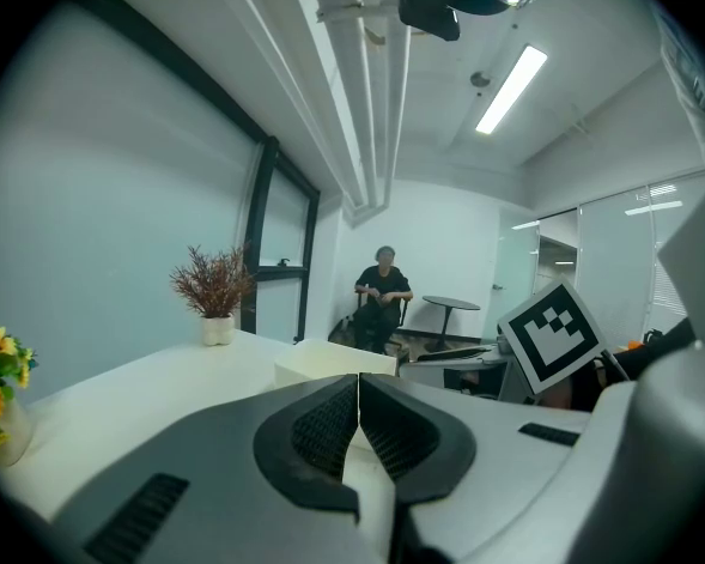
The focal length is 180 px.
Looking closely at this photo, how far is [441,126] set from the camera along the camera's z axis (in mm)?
2050

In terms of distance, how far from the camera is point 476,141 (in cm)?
218.3

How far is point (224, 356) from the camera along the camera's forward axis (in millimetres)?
392

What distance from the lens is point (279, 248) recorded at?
4.807 feet

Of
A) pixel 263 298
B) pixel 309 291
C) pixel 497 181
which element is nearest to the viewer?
pixel 263 298

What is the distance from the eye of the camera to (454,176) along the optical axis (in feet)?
8.41

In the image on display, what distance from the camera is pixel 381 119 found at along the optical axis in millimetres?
1946

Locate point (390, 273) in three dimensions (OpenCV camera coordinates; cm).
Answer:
(45.0, -9.9, 209.2)

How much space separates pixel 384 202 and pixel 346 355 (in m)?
2.75

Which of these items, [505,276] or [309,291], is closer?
[309,291]

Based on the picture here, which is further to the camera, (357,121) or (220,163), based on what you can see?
(357,121)

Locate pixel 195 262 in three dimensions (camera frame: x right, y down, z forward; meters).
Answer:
(-0.435, -0.053, 0.413)

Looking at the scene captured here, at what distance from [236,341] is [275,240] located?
1.09 metres

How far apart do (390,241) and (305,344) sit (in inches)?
105.51

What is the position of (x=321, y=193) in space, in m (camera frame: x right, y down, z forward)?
(-0.351, -0.989, 1.891)

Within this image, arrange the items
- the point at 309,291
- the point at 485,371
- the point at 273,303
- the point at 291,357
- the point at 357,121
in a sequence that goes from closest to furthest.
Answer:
the point at 485,371 < the point at 291,357 < the point at 357,121 < the point at 273,303 < the point at 309,291

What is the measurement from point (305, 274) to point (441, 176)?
2698mm

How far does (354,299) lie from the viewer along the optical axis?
296.7cm

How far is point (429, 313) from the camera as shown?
277.2 centimetres

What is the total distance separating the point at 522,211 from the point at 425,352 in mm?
3038

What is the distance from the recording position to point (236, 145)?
2.595ft

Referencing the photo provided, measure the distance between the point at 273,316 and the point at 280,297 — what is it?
0.19m

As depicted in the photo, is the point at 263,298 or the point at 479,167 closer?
the point at 263,298
